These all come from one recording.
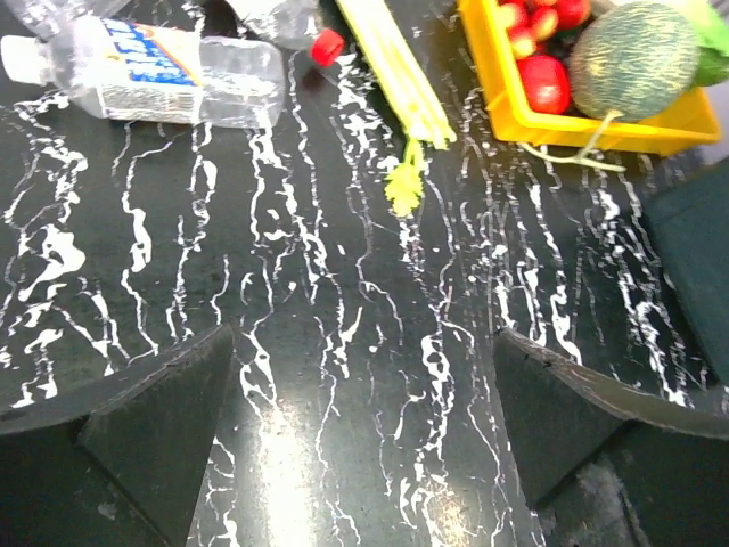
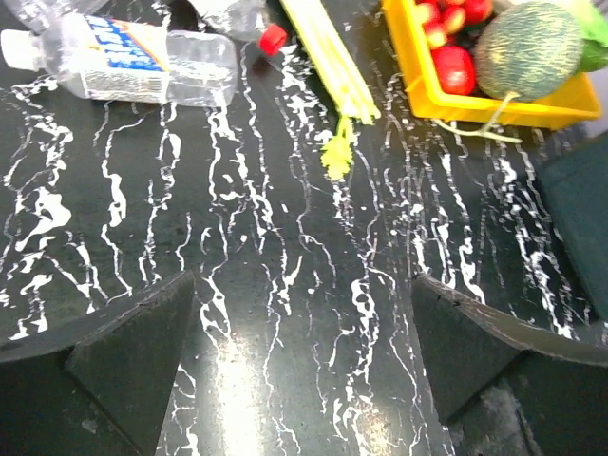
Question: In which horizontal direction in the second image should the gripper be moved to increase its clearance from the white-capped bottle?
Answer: right

